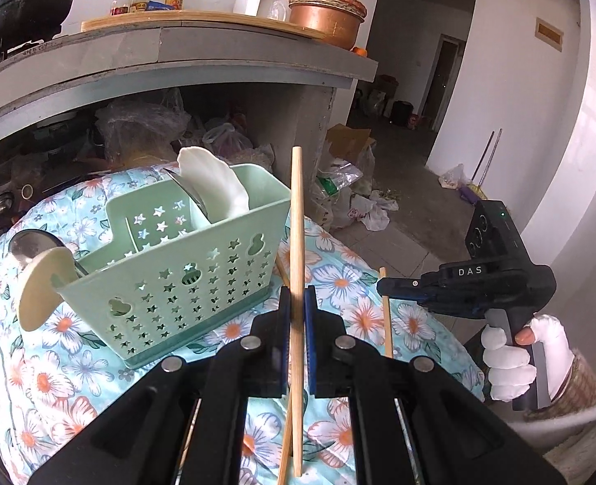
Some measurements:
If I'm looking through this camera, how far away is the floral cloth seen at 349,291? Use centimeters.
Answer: Around 30.5 cm
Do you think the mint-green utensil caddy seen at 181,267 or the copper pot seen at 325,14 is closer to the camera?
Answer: The mint-green utensil caddy
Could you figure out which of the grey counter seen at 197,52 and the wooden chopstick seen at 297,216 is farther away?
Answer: The grey counter
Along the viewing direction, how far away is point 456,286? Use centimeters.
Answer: Around 18.3 cm
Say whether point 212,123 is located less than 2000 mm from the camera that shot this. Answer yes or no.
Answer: Yes
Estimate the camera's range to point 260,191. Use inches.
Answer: Around 8.6 in
